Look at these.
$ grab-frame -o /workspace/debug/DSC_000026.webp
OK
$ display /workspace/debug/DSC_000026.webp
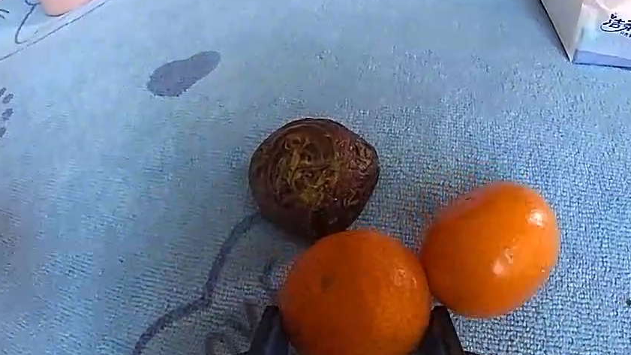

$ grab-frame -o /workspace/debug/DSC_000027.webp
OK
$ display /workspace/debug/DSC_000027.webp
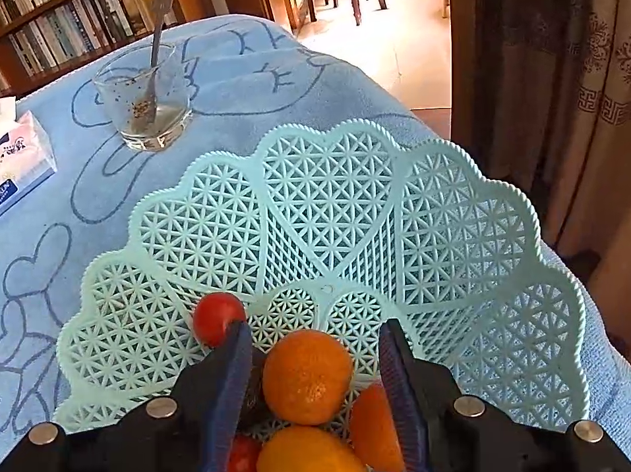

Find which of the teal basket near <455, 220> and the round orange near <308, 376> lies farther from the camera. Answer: The teal basket
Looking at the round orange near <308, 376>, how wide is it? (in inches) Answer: About 1.3 in
